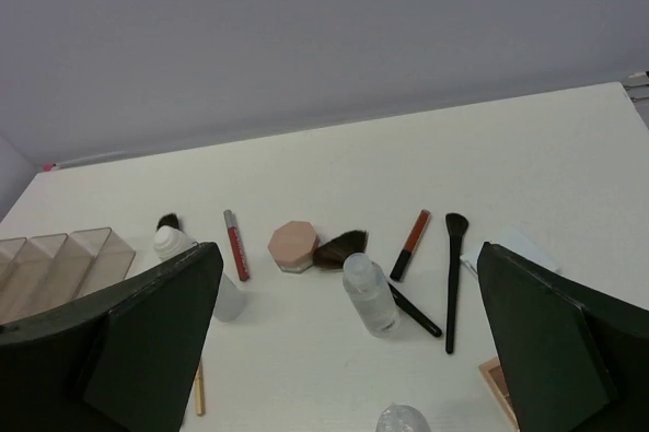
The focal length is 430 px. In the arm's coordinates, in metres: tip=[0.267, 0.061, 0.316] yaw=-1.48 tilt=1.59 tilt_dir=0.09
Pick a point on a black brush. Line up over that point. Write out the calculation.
Black brush: pixel (455, 221)
Going straight down, the gripper lands at: (429, 423)
Offset right in the picture ≈ 0.048 m
Offset up in the picture ≈ 0.245 m
Picture right, in the arm's axes = (cos(yaw), sin(yaw)) = (cos(-1.48), sin(-1.48)) = (0.091, -0.996)
Picture up, in the arm's axes = (-sin(yaw), cos(yaw)) = (0.996, 0.091)
Move = offset right × picture right + offset up × picture up = 0.048 × (0.091, -0.996) + 0.245 × (0.996, 0.091) = (0.248, -0.026) m
Goal = tip + move = (0.267, 0.061) + (0.248, -0.026) = (0.515, 0.035) m
Distance to move = √(0.248² + (-0.026)²) = 0.249 m
Lined up already (within 0.02 m)? 0.249 ≥ 0.02, so no
